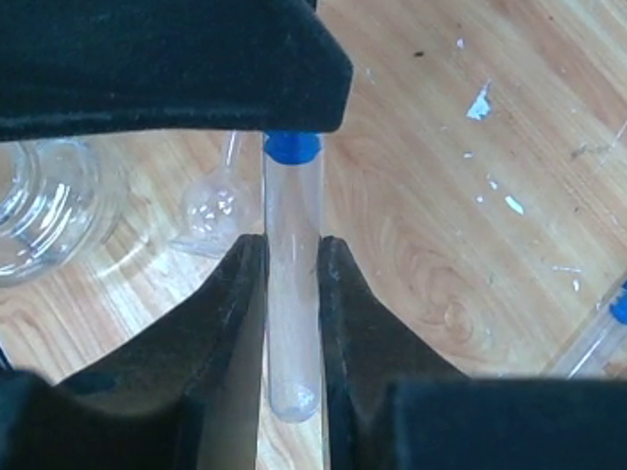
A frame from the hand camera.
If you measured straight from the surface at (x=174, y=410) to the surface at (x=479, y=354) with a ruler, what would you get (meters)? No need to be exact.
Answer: 0.22 meters
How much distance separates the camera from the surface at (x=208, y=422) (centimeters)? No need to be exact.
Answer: 7 centimeters
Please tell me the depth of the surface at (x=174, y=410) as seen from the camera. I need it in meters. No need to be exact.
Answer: 0.06 meters
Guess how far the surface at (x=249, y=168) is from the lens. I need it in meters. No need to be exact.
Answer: 0.29 meters
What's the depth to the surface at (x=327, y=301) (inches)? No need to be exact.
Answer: 4 inches
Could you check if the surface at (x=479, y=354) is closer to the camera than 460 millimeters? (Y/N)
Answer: Y
